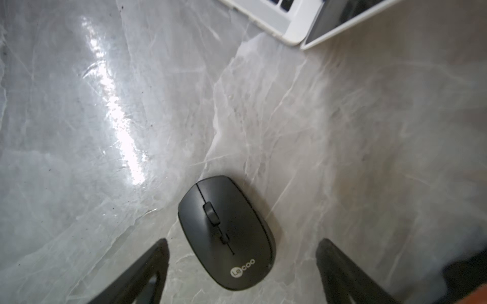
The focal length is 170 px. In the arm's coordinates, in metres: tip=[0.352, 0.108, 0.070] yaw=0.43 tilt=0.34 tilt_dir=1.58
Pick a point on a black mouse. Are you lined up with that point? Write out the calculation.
Black mouse: at (227, 231)
Spot straight below the gripper: (236, 213)
Error right in the image ≈ -0.007 m
Error up in the image ≈ -0.013 m
Image right, in the arm's axes = (cos(yaw), sin(yaw)) = (cos(0.43), sin(0.43)) = (0.909, 0.417)
Image up, in the arm's axes = (-sin(yaw), cos(yaw)) = (-0.417, 0.909)
Move = error right × image right + error up × image up = -0.007 × (0.909, 0.417) + (-0.013) × (-0.417, 0.909) = (-0.001, -0.015) m
Target = tip + move = (0.352, 0.108) + (-0.001, -0.015) = (0.351, 0.093) m
Length of the move = √((-0.001)² + (-0.015)²) = 0.015 m
Lined up (within 0.02 m)? 0.015 < 0.02, so yes
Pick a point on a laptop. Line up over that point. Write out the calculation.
Laptop: at (305, 22)
Spot straight below the gripper: (236, 213)
Error right in the image ≈ 0.051 m
Error up in the image ≈ 0.133 m
Image right, in the arm's axes = (cos(yaw), sin(yaw)) = (cos(0.43), sin(0.43)) = (0.909, 0.417)
Image up, in the arm's axes = (-sin(yaw), cos(yaw)) = (-0.417, 0.909)
Move = error right × image right + error up × image up = 0.051 × (0.909, 0.417) + 0.133 × (-0.417, 0.909) = (-0.009, 0.142) m
Target = tip + move = (0.352, 0.108) + (-0.009, 0.142) = (0.343, 0.250) m
Length of the move = √((-0.009)² + 0.142²) = 0.142 m
Lined up before the move (within 0.02 m)? 0.142 ≥ 0.02, so no
